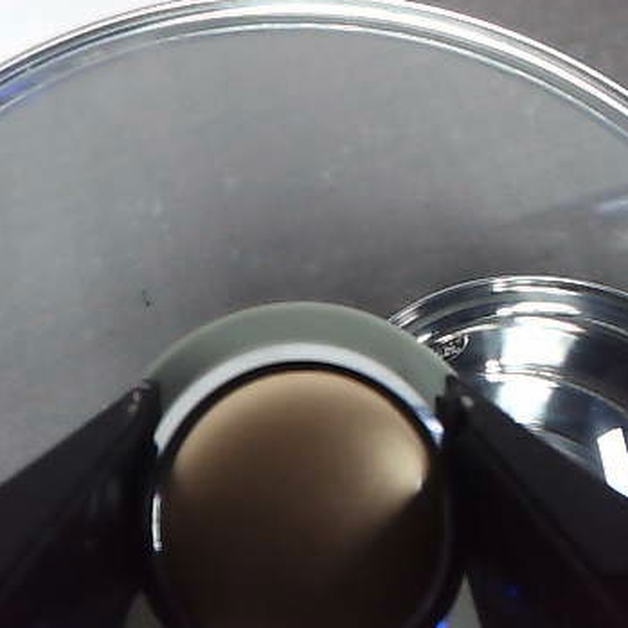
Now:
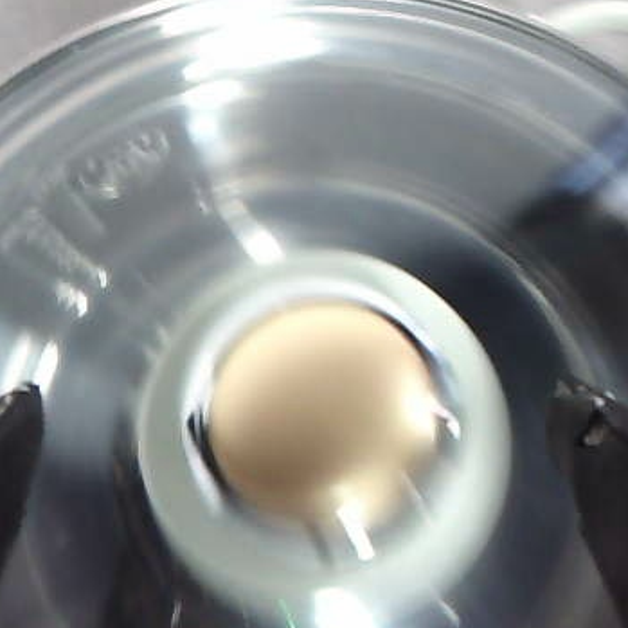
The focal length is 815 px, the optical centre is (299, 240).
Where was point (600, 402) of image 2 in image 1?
on the gripper
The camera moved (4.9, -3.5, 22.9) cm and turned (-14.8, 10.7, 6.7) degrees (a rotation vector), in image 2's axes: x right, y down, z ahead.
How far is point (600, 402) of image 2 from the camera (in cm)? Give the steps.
In image 1: it moves with the camera, so can't triangulate
Estimated depth ≈ 11.8 cm
